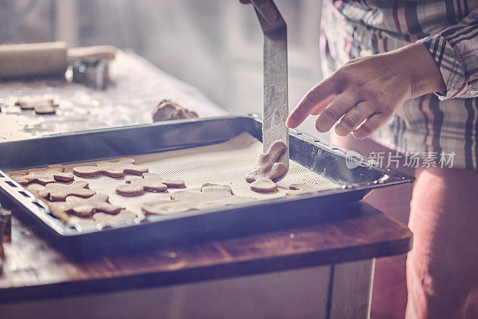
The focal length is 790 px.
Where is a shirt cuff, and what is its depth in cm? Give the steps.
Position in the image: (447, 66)
Endpoints: (434, 35), (459, 96)
Size in the image = sqrt((459 - 434)^2 + (96 - 35)^2) = 66 px
Physical size ≈ 8.3 cm
Distance = focal length * physical size / size in the image = 790 * 8.3 / 66 = 99.3 cm
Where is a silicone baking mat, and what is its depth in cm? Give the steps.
Position in the image: (199, 171)
Endpoints: (11, 173), (338, 185)
Size in the image = sqrt((338 - 11)^2 + (185 - 173)^2) = 327 px
Physical size ≈ 44.3 cm
Distance = focal length * physical size / size in the image = 790 * 44.3 / 327 = 107.0 cm
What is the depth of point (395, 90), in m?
0.93
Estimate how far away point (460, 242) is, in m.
1.10
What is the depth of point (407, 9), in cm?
108.9
